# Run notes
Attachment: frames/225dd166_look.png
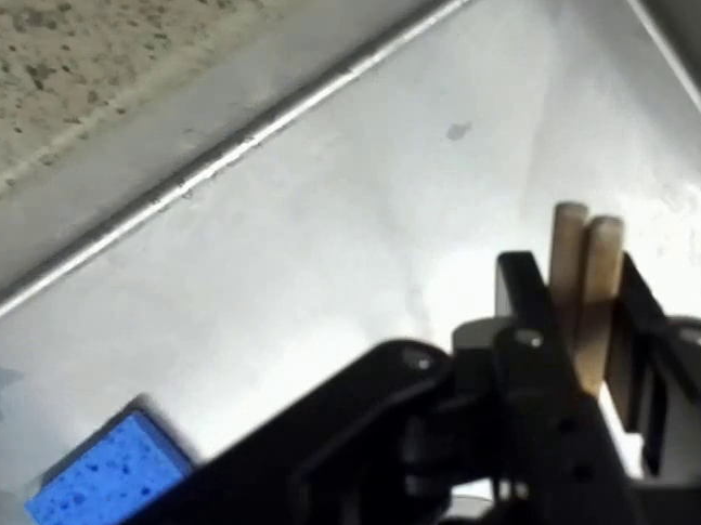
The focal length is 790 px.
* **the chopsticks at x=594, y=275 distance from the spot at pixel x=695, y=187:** 0.291 m.
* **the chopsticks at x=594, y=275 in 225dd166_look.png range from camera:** 0.143 m.
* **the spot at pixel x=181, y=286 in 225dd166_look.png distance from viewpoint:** 0.426 m.
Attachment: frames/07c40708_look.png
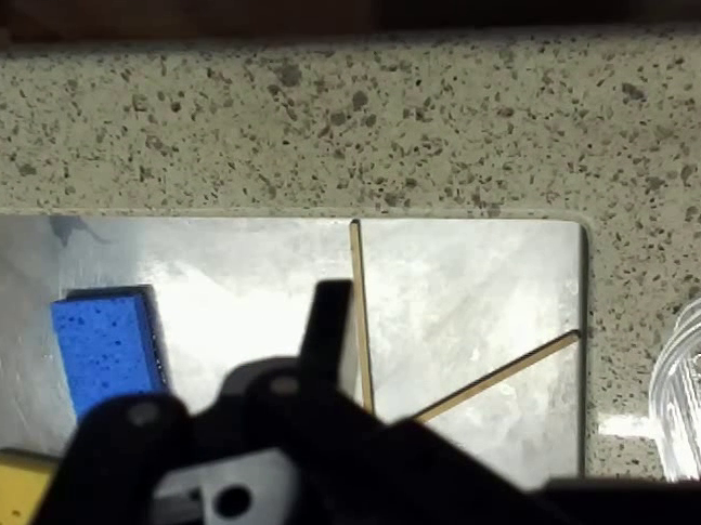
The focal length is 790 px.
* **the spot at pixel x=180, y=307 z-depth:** 0.632 m.
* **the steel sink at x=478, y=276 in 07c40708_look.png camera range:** 0.556 m.
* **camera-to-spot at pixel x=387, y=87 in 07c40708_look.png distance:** 0.385 m.
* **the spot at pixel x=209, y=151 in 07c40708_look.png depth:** 0.422 m.
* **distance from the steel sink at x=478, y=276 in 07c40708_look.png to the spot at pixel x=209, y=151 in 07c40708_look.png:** 0.222 m.
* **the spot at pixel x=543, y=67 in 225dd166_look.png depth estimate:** 0.401 m.
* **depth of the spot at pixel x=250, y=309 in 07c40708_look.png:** 0.614 m.
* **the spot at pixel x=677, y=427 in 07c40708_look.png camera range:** 0.384 m.
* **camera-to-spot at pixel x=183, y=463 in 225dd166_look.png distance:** 0.429 m.
